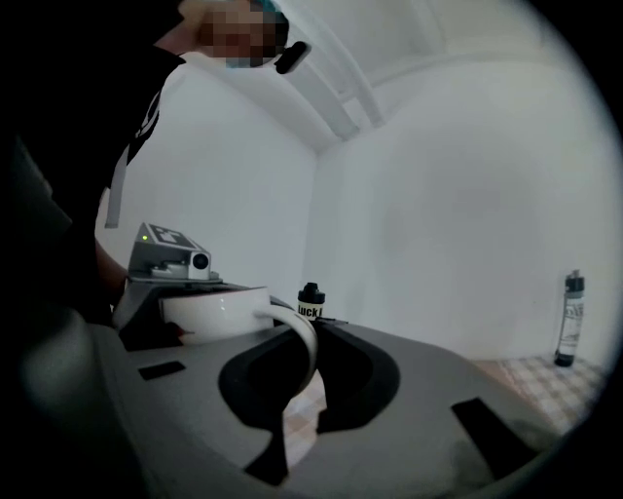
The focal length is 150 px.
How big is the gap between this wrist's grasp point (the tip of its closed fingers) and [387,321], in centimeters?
52.3

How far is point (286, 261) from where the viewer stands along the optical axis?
29.82 inches

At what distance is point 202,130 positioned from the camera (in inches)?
17.68

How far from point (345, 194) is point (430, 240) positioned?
0.471m

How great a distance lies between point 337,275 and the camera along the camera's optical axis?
67.2 cm

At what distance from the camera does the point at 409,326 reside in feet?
1.396

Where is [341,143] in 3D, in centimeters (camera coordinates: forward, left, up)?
(86.3, -19.7, 69.5)

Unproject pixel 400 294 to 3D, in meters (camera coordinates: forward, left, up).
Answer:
(0.477, -0.325, -0.177)

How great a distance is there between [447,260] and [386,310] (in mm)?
281

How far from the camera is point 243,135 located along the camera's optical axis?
59.8 centimetres

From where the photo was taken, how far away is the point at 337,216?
750 millimetres

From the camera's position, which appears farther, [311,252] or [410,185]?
[311,252]

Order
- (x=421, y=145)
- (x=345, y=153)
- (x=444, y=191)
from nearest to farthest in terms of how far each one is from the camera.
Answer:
1. (x=444, y=191)
2. (x=421, y=145)
3. (x=345, y=153)

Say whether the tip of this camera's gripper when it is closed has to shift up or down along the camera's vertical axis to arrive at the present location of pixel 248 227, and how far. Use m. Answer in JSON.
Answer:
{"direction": "up", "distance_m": 0.138}

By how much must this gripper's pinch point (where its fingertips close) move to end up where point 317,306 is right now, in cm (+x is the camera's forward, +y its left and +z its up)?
(31.8, -2.4, -12.8)

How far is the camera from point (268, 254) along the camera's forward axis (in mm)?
682

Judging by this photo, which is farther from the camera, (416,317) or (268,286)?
(268,286)

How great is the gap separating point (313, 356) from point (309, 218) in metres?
0.836

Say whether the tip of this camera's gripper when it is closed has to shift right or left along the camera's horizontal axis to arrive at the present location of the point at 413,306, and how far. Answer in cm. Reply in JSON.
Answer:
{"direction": "right", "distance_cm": 36.4}

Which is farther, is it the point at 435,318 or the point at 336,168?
the point at 336,168

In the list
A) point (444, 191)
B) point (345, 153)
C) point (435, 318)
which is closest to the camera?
point (435, 318)

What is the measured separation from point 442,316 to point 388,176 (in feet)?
2.010

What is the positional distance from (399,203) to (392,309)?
428 mm

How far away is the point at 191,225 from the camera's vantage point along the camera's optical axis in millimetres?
447

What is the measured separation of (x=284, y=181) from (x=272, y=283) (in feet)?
1.808

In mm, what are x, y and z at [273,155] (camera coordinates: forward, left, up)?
(726, 217, 508)

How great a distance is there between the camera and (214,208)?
513mm
